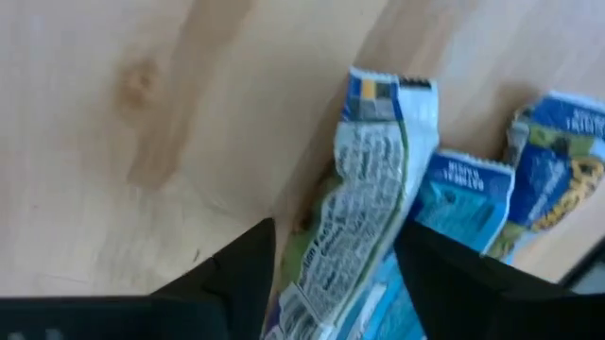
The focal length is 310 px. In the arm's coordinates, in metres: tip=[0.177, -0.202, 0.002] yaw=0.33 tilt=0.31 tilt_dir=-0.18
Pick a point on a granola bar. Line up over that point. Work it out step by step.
Granola bar: pixel (369, 189)
Going straight down, the gripper lands at: (333, 226)
Offset right in the picture ≈ 0.006 m
Offset up in the picture ≈ 0.022 m
Picture right, in the arm's axes = (cos(yaw), sin(yaw)) = (cos(0.33), sin(0.33)) = (0.946, 0.324)
Picture up, in the arm's axes = (-sin(yaw), cos(yaw)) = (-0.324, 0.946)
Move = offset right × picture right + offset up × picture up = 0.006 × (0.946, 0.324) + 0.022 × (-0.324, 0.946) = (-0.001, 0.023) m
Target = tip + move = (0.177, -0.202) + (-0.001, 0.023) = (0.176, -0.179) m
Distance to move = √((-0.001)² + 0.023²) = 0.023 m
Lined up to begin with (within 0.02 m)? 0.023 ≥ 0.02, so no
